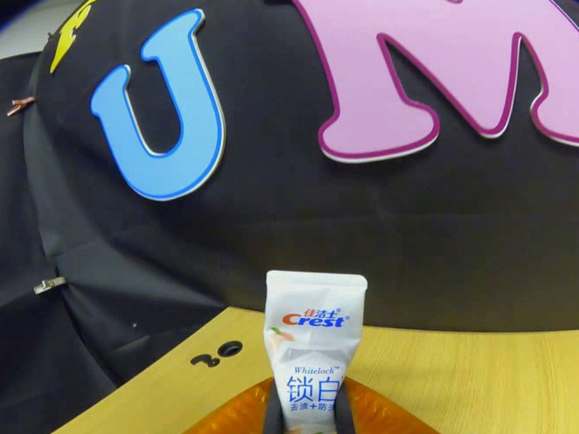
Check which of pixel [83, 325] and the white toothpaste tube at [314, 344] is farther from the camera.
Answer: The more distant is pixel [83, 325].
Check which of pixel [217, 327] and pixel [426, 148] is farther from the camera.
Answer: The more distant is pixel [217, 327].
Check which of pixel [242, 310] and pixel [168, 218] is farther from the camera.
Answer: The more distant is pixel [242, 310].
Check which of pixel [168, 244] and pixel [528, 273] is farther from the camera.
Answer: The more distant is pixel [168, 244].
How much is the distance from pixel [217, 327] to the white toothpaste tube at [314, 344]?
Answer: Roughly 52.6 centimeters.
